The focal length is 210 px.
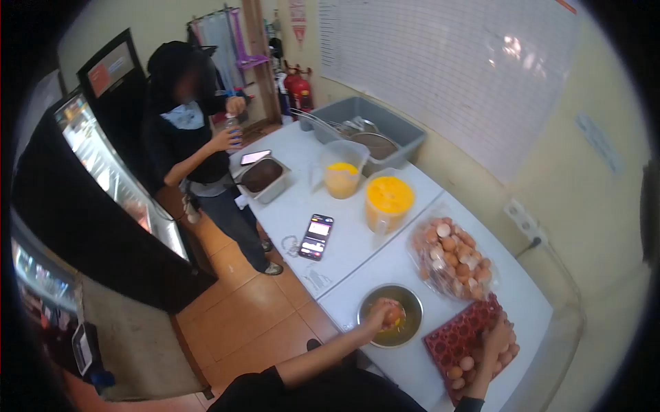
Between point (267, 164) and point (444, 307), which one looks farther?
point (267, 164)

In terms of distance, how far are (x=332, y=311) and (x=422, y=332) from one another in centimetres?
28.2

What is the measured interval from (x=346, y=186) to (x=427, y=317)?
52.0 centimetres

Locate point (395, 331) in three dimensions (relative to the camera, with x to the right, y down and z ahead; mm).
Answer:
(171, 329, 503)

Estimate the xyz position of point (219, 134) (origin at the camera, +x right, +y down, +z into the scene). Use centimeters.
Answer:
(-43.3, -30.0, 68.1)

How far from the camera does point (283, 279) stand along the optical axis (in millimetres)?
1483

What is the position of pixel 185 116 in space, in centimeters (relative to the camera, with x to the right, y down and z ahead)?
(-58.4, -38.1, 61.3)

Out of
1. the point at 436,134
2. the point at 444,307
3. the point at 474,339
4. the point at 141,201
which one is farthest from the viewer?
the point at 141,201

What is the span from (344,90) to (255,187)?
2.365 feet

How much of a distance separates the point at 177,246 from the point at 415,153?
164.5 cm

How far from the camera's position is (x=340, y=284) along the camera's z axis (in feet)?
2.04

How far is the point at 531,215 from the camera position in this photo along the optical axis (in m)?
0.54

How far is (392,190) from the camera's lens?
61.8 cm

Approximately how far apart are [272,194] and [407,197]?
49.1 centimetres

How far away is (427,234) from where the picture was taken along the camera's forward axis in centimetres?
60.4

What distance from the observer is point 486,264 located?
0.54 metres

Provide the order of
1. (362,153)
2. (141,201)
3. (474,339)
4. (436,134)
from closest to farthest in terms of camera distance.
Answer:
1. (474,339)
2. (362,153)
3. (436,134)
4. (141,201)

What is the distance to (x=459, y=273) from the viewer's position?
52.4 cm

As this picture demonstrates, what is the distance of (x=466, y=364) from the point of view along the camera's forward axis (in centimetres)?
38.0

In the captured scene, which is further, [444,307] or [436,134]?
[436,134]

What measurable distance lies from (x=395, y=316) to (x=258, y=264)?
1146 mm

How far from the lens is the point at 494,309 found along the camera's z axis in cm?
47.5

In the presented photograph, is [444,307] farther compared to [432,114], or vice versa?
[432,114]
